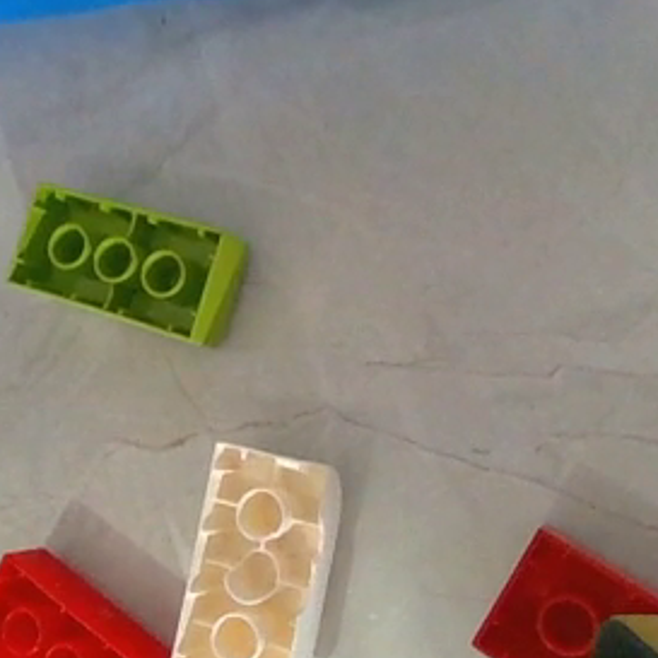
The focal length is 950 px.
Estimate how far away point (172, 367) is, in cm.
28.0
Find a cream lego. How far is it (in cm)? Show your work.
Position in the image: (259, 579)
Edge pixels: (190, 569), (325, 597)
Size in the image = √((325 − 190)² + (597 − 569)²) = 138 px
True size ≈ 3.5 cm
Distance = focal length × true size ÷ size in the image = 950 × 3.5 ÷ 138 = 24.1 cm
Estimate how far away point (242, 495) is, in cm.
24.5
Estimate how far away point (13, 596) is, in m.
0.27
